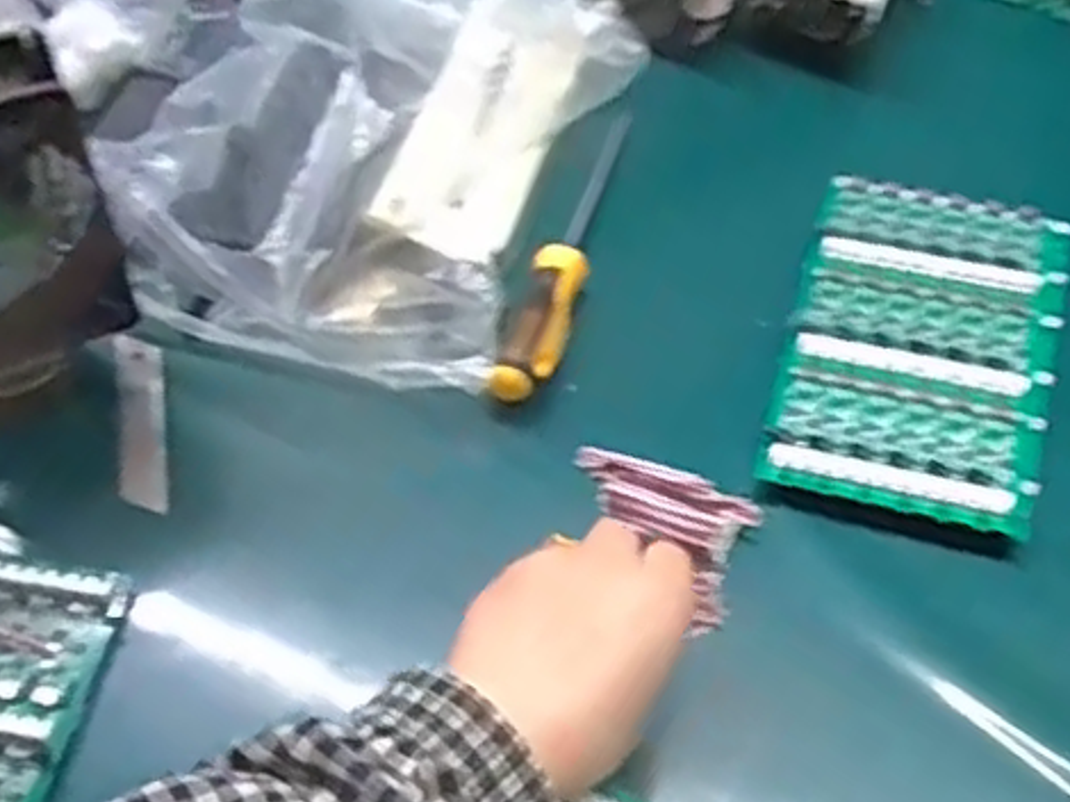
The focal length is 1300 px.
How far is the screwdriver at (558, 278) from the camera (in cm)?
61.0
